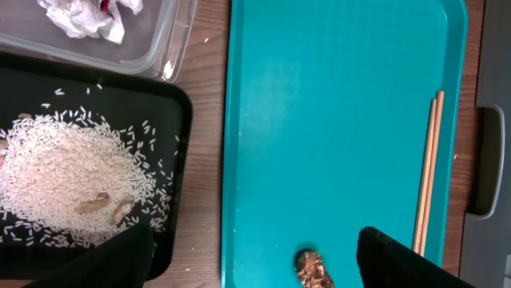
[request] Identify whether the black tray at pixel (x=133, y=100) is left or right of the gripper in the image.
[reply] left
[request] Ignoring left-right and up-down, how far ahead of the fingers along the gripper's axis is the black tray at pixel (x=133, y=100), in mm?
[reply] 182 mm
